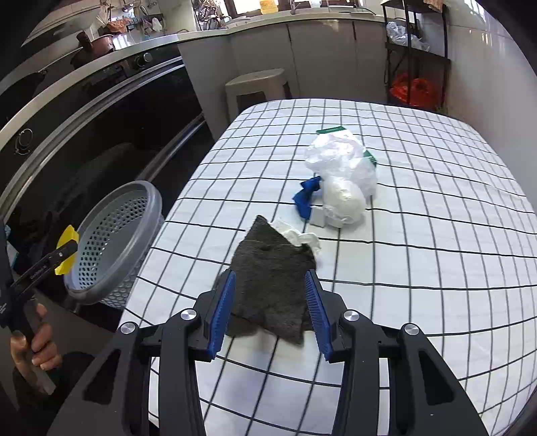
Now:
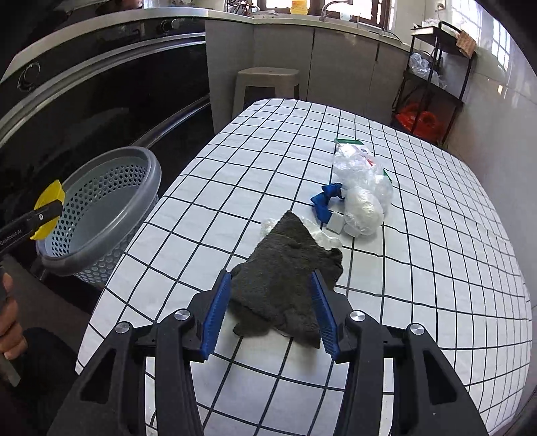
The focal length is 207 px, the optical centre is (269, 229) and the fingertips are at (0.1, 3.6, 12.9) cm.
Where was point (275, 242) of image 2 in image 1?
[246, 248]
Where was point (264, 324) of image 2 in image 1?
[248, 325]
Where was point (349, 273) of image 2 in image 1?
[335, 265]
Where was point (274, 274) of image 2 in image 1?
[248, 278]
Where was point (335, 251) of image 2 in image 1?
[305, 247]
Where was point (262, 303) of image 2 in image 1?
[240, 305]
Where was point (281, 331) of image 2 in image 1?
[267, 330]
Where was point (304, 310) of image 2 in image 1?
[282, 308]
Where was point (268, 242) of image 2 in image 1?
[240, 249]
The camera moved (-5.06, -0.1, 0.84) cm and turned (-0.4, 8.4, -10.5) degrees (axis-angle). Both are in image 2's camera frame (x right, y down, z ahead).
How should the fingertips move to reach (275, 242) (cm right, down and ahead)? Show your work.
Match in image 1: (246, 248)
Lens distortion: small
Without the rotation = (246, 248) rotated by (0.4, -8.4, 10.5) degrees = (212, 240)
Parallax in x = 212 - 275 = -63 px
Pixels from centre = 212 - 269 = -57 px
Depth = (focal length * move right - pixels from centre * move ahead) / parallax = (207 * (-5.06) - (-57) * 0.84) / (-63) = (-1047.42 - (-47.88)) / (-63) = -999.54 / (-63) = 15.9 cm
Right of the camera = (x - centre x) * depth / focal length = (275 - 269) * 15.9 / 207 = 0.5 cm
Down from the camera = (y - centre y) * depth / focal length = (242 - 229) * 15.9 / 207 = 1.0 cm
Offset = (right, down, depth) - fingertips = (0.5, 1.0, 15.9) - (0.1, 3.6, 12.9) = (0.4, -2.6, 3.0) cm
Between the fingers? no
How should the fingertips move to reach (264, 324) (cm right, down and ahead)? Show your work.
Match in image 1: (248, 325)
Lens distortion: small
Without the rotation = (248, 325) rotated by (0.4, -8.4, 10.5) degrees = (199, 318)
Parallax in x = 199 - 264 = -65 px
Pixels from centre = 199 - 269 = -70 px
Depth = (focal length * move right - pixels from centre * move ahead) / parallax = (207 * (-5.06) - (-70) * 0.84) / (-65) = (-1047.42 - (-58.8)) / (-65) = -988.62 / (-65) = 15.2 cm
Right of the camera: about -0.4 cm
Down from the camera: about 7.6 cm
Offset = (right, down, depth) - fingertips = (-0.4, 7.6, 15.2) - (0.1, 3.6, 12.9) = (-0.5, 4.0, 2.3) cm
Between the fingers? no
